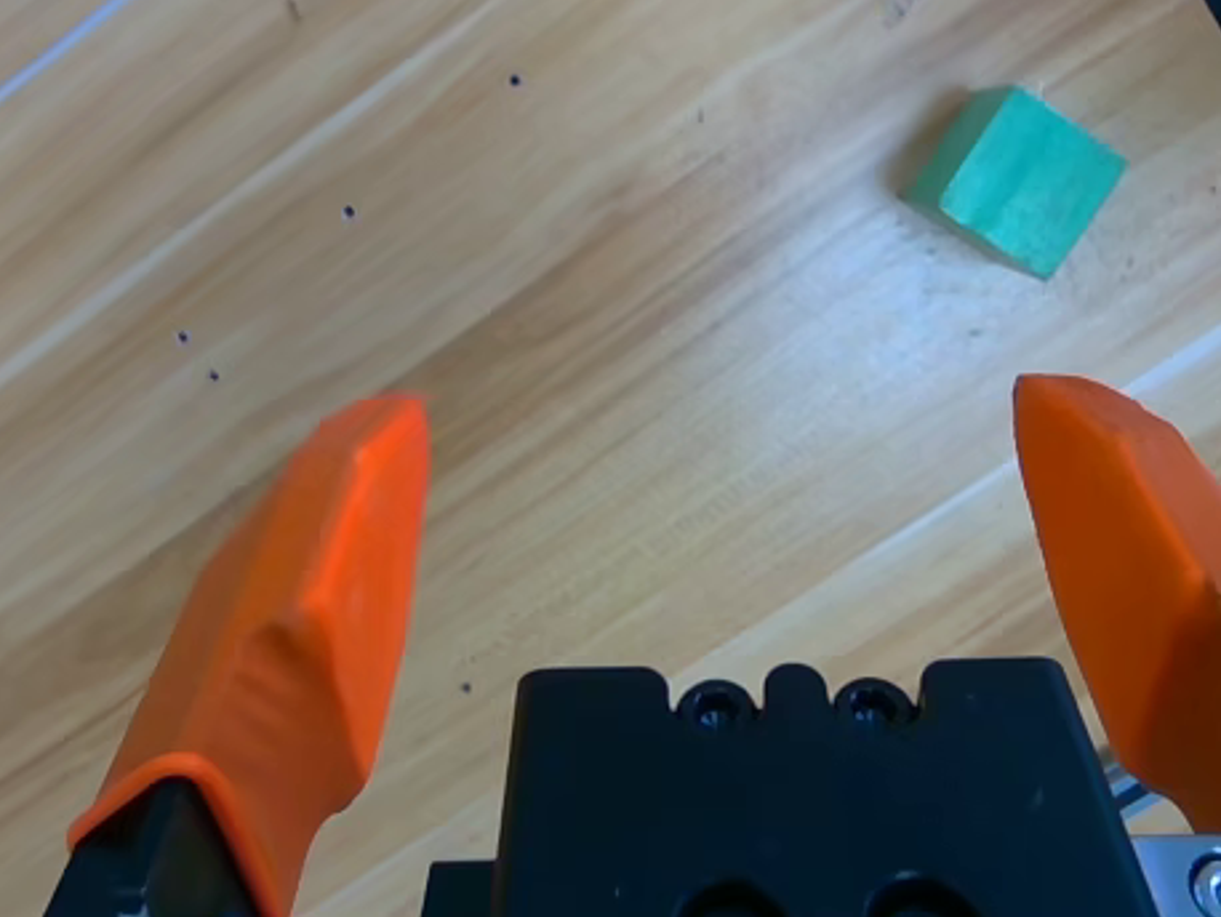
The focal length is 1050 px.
For the teal-green cube, the width is 5.0 centimetres.
The teal-green cube has a depth from the camera of 29.3 centimetres.
